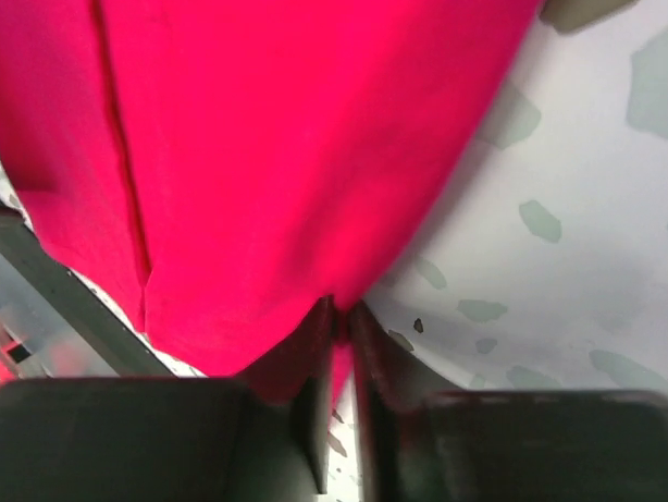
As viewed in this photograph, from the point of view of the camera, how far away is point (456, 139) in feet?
0.32

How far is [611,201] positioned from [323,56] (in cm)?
7.2

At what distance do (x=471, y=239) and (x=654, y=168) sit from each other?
0.04 m

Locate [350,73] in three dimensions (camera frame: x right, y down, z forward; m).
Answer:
(0.004, -0.041, 0.100)

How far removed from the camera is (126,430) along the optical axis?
3.2cm

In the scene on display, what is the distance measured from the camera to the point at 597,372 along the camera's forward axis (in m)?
0.11

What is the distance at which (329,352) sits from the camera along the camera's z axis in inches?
5.32

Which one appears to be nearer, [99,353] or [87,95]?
[87,95]

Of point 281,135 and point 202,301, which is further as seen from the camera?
point 202,301

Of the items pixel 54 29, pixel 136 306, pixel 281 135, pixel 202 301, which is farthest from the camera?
pixel 136 306

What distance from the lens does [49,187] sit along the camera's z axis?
25.1 centimetres

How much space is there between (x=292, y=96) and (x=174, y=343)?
0.581ft

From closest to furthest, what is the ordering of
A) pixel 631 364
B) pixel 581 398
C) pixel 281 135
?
pixel 581 398 → pixel 631 364 → pixel 281 135

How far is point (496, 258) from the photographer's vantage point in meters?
0.11

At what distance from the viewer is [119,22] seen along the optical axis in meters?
0.14

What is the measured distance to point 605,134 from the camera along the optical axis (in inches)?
3.09

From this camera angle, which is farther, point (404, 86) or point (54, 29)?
point (54, 29)

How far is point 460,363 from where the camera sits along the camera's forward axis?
0.444ft

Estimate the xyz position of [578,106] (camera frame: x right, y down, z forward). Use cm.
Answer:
(4.6, -2.7, 7.9)

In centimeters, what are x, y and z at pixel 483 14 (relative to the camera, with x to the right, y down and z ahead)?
(2.7, -4.3, 7.7)

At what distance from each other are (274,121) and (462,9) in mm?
62

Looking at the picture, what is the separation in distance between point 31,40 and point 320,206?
0.491ft

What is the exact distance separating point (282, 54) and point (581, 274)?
91mm
